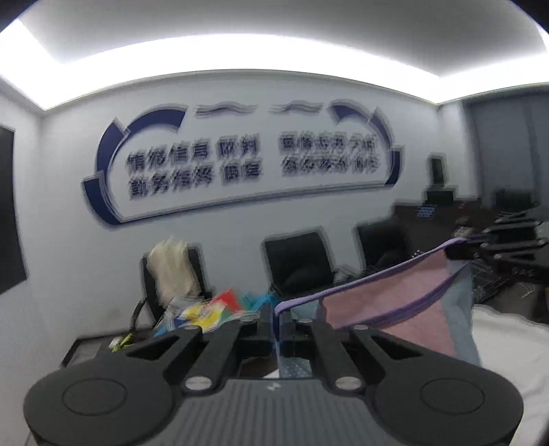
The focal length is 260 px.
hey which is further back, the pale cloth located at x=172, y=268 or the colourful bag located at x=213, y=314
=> pale cloth
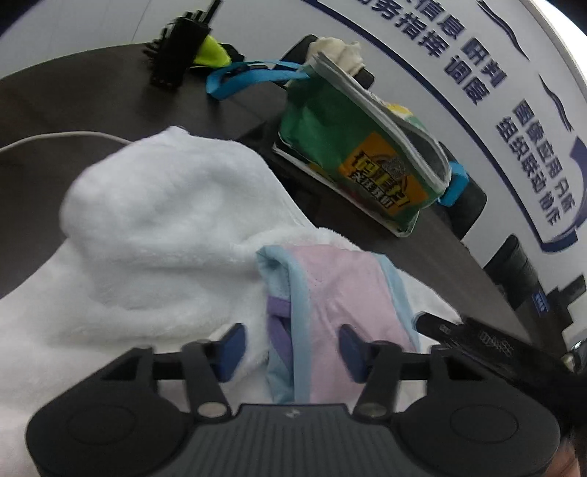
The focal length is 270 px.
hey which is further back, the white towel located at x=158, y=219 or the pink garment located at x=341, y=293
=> pink garment
